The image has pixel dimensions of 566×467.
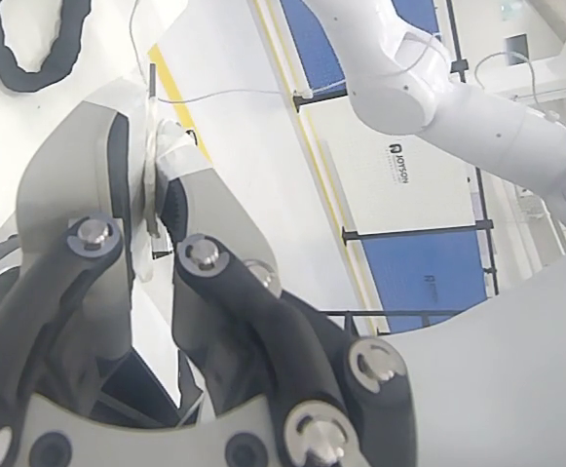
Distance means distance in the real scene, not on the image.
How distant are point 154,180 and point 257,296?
0.047 meters

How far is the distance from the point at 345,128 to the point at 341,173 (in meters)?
0.403

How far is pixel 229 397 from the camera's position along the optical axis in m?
0.090

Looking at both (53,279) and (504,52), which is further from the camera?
(504,52)

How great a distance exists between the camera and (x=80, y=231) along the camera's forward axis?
0.084 m

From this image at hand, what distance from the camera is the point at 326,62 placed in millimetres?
3339

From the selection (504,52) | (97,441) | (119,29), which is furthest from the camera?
(504,52)

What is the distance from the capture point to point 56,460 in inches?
2.54

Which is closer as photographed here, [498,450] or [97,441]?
[97,441]

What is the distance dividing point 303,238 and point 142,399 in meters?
2.539

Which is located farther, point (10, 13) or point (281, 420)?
point (10, 13)

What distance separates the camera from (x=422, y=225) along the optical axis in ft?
13.535

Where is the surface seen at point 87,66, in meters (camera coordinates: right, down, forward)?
(-0.217, -0.186, 0.480)

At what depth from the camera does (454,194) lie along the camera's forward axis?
391.0 centimetres

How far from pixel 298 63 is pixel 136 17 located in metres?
2.944

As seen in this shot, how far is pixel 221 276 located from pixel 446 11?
3.425 metres

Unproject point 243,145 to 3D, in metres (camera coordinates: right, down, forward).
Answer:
(-0.207, -0.478, 2.612)

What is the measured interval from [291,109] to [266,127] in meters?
0.625

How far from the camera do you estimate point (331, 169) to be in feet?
12.824

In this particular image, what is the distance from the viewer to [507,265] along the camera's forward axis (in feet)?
14.527

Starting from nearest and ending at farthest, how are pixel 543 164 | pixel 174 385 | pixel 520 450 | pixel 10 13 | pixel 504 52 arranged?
1. pixel 10 13
2. pixel 520 450
3. pixel 543 164
4. pixel 174 385
5. pixel 504 52

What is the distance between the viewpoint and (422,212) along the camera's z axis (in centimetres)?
404.4

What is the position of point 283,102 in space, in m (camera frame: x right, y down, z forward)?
(0.029, -0.947, 3.453)
